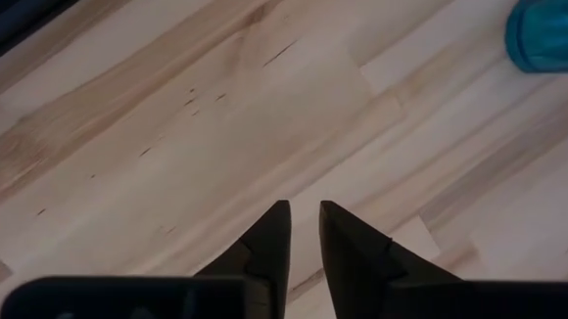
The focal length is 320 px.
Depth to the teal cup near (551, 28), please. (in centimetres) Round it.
21 centimeters
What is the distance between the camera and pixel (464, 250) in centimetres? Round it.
26 centimeters
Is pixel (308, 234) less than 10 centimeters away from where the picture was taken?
nope
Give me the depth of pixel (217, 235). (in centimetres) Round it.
22 centimeters
